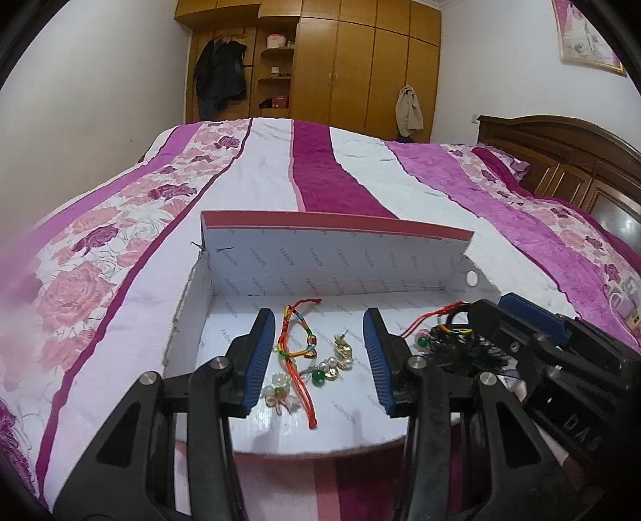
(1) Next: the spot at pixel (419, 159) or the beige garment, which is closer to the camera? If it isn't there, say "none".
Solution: The spot at pixel (419, 159).
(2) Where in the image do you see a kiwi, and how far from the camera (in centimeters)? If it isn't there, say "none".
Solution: none
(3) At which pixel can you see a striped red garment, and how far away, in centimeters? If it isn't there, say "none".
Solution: none
